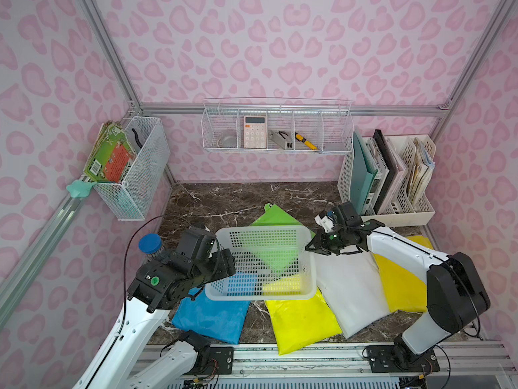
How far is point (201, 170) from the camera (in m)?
1.228
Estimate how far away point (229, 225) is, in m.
1.076
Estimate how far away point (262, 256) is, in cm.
94.6
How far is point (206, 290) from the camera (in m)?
0.782
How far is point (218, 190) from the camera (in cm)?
121.0
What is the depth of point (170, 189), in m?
1.271
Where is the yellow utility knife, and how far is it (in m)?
(297, 136), 1.007 m
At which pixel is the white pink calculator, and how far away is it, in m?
(255, 129), 0.966 m
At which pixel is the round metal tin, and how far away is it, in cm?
(225, 141), 95.3 cm
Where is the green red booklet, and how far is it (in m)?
(113, 152), 0.745 m
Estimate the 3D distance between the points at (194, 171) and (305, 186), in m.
0.551
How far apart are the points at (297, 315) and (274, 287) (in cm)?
11.8
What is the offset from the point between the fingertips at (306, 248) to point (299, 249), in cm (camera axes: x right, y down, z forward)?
-1.9, 2.0, 8.7
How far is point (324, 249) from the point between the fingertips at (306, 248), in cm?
10.0
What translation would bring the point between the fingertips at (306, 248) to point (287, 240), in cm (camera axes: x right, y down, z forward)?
-6.5, -1.8, 8.0
